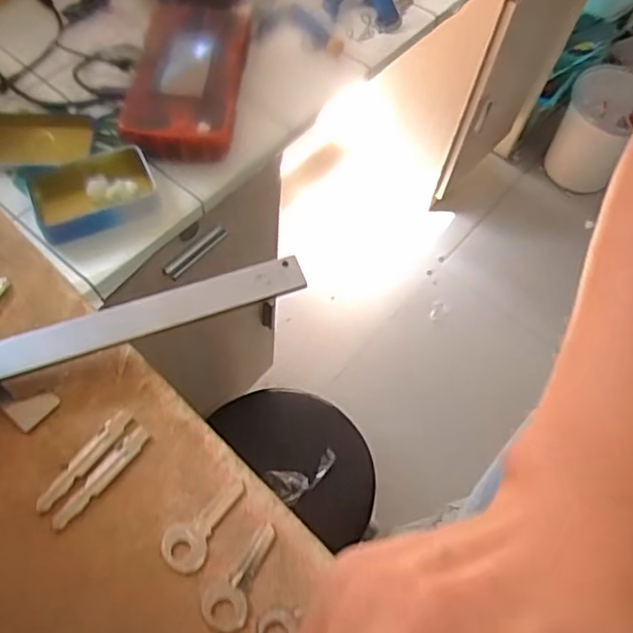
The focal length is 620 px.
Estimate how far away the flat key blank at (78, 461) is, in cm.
26.2
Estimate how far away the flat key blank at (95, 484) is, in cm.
26.0
